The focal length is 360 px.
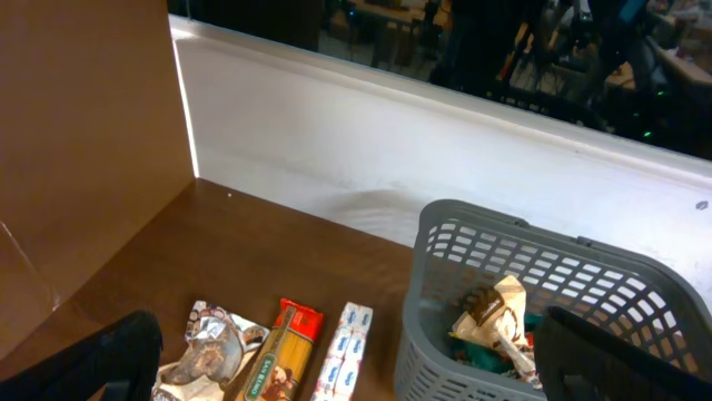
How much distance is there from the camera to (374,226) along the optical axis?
0.895m

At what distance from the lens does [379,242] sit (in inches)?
35.29

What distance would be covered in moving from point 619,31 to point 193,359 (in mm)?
909

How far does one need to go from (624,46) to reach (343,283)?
27.13 inches

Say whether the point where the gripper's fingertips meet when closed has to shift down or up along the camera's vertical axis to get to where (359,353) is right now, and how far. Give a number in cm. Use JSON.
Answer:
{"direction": "down", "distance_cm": 22.1}

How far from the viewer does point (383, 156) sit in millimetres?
764

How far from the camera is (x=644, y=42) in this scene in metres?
0.613

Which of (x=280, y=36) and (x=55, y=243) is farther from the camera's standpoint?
(x=280, y=36)

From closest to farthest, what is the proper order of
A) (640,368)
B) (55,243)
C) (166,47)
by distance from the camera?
(640,368), (55,243), (166,47)

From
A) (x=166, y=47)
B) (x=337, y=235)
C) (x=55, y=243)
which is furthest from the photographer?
(x=337, y=235)

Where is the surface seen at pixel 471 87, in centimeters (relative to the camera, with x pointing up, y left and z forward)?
(22.5, -22.4, 71.1)

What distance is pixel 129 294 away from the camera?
68.9 cm

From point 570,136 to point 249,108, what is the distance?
63.6cm

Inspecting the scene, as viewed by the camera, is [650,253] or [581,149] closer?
[581,149]

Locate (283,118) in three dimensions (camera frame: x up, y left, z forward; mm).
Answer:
(178, 159, 776)

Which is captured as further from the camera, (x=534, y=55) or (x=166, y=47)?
(x=166, y=47)

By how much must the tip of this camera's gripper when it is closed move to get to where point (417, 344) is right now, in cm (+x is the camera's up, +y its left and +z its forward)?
(-12.9, -6.9, 31.4)

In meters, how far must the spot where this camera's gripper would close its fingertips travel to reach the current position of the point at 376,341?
0.653

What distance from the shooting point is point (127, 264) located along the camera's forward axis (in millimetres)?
735

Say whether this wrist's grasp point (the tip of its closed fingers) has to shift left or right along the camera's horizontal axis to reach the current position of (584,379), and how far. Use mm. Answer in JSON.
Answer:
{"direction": "right", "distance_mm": 44}

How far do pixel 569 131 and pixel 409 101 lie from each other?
0.290 m

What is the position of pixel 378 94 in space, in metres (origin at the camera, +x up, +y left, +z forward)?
(0.202, -0.041, 0.683)

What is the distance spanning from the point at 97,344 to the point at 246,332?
655 mm

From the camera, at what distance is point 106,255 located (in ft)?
2.373

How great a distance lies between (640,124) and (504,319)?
456 mm

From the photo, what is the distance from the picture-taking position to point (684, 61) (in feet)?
2.014

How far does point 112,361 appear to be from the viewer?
6.7 cm
